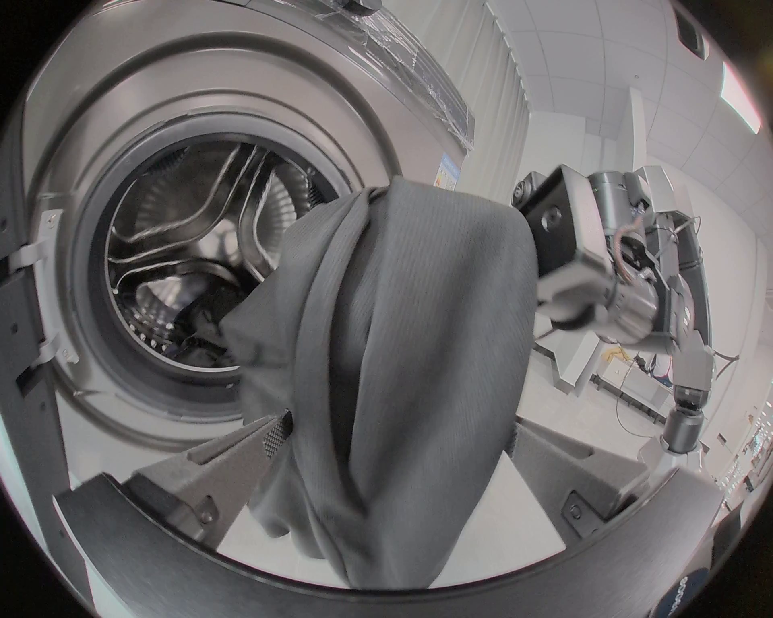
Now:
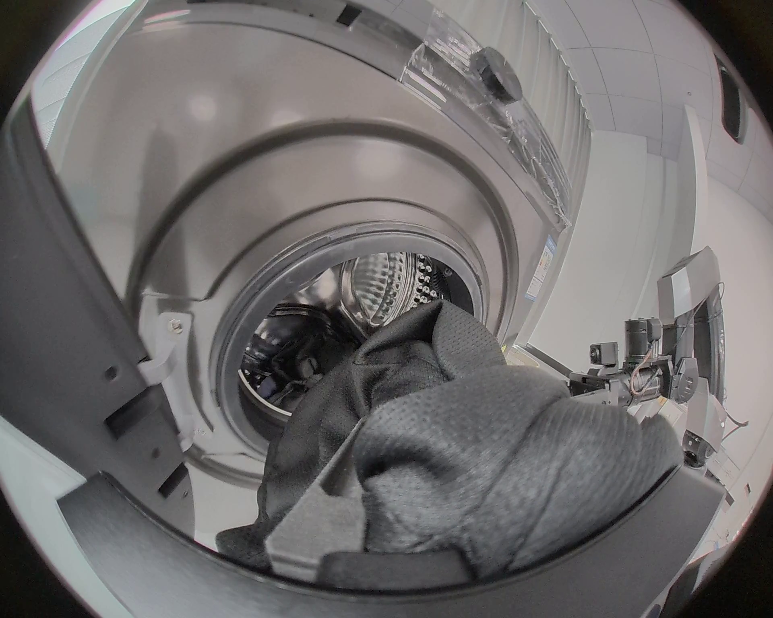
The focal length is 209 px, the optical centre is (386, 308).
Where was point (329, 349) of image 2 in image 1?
[223, 298]
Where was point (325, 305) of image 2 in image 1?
[229, 260]
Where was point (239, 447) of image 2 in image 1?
[105, 380]
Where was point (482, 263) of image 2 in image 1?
[350, 161]
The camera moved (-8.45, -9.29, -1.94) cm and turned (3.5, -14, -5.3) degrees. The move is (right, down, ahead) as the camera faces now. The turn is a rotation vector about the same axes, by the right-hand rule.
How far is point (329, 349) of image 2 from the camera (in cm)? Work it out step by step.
Same point in image 1: (223, 298)
Lens distortion: too large to triangulate
Estimated depth ≈ 37.7 cm
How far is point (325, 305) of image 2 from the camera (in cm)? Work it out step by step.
Same point in image 1: (229, 260)
Lens distortion: too large to triangulate
Estimated depth ≈ 45.9 cm
